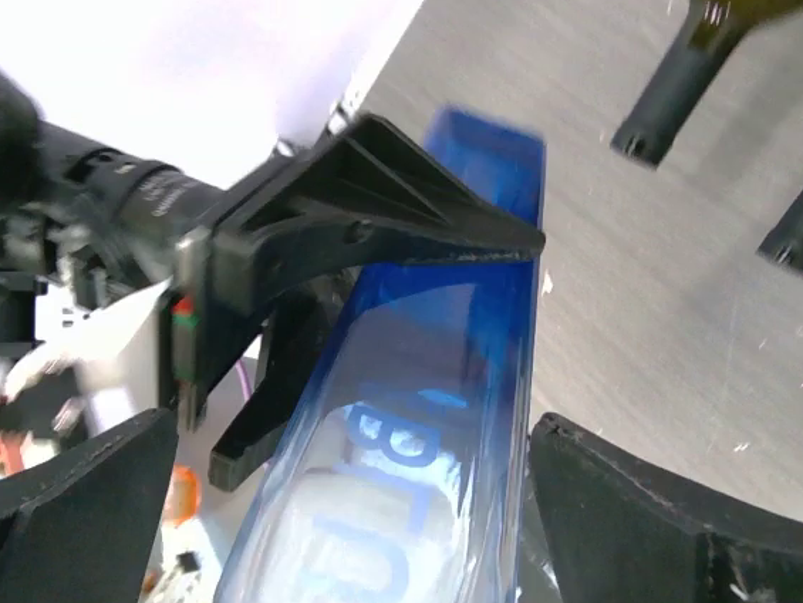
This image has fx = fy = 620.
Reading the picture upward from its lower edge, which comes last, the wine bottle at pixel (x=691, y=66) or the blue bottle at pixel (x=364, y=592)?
the wine bottle
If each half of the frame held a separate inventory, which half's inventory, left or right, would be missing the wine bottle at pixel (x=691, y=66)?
left
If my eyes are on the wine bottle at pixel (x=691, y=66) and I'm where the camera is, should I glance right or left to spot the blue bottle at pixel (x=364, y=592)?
left
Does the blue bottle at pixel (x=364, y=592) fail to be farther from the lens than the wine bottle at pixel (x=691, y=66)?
yes
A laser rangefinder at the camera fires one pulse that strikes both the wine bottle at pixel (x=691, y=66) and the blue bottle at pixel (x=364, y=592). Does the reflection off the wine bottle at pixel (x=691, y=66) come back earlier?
no
